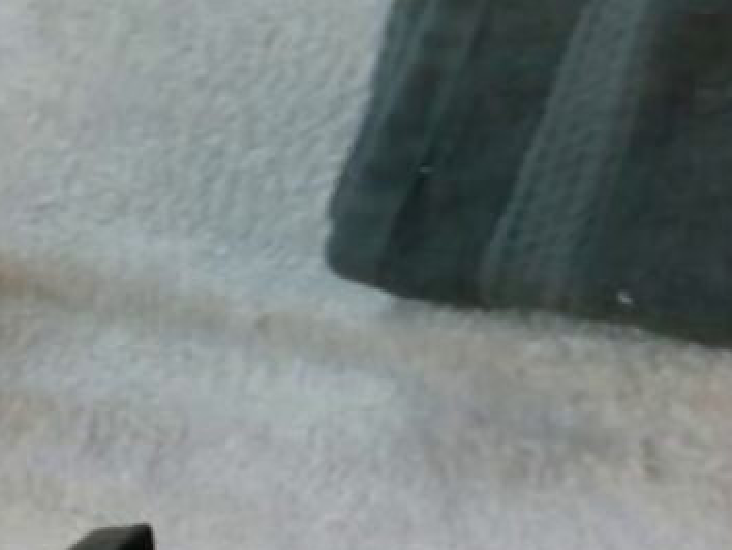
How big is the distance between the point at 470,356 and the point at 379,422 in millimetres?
32

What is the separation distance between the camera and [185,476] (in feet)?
1.18

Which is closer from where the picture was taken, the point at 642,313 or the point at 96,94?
the point at 642,313

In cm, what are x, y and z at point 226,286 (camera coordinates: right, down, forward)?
(-4.0, 0.3, 36.2)

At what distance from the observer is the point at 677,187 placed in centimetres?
27.5

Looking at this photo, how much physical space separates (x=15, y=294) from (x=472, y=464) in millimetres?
175

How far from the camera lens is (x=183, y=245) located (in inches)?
14.81

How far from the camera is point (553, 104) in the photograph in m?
0.30

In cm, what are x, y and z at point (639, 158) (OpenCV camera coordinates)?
(6.2, -2.7, 28.2)

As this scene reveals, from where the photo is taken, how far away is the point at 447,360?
0.32 meters

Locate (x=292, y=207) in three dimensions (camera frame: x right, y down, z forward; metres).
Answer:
(-0.021, -0.019, 0.360)

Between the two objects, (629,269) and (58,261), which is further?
(58,261)

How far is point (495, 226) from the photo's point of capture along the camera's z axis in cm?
30.5

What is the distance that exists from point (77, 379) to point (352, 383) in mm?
100

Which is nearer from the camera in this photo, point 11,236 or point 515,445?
point 515,445

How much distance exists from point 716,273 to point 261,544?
146mm

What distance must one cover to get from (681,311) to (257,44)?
0.550 ft

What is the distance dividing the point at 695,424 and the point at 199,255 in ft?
0.52

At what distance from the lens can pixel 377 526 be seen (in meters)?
0.32

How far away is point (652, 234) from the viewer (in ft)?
0.91

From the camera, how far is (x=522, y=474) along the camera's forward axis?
0.30 m
